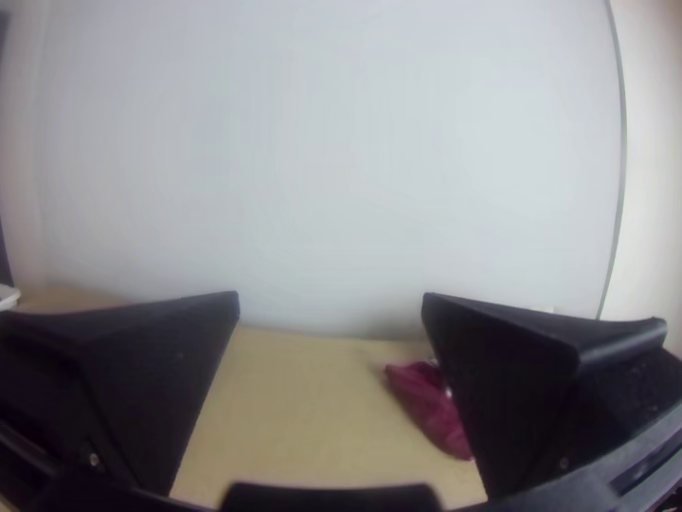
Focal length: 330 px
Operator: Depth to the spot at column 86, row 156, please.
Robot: 720 mm
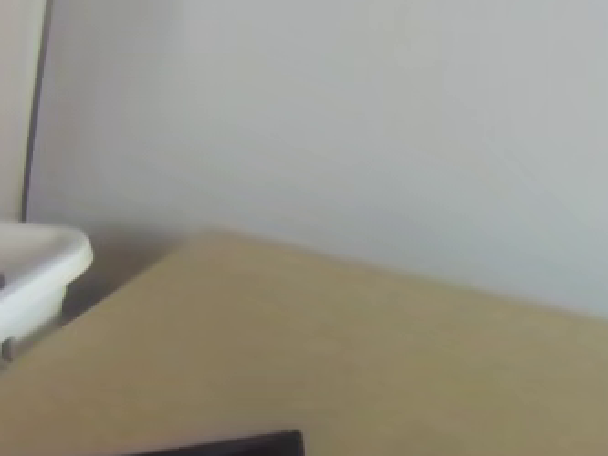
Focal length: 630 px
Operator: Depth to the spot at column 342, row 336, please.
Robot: 412 mm
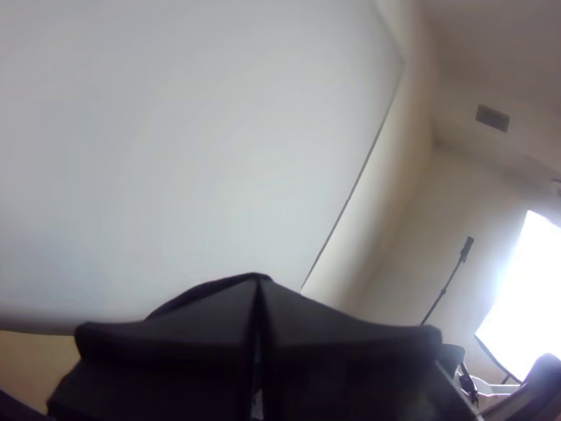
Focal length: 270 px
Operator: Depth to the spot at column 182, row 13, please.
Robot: 394 mm
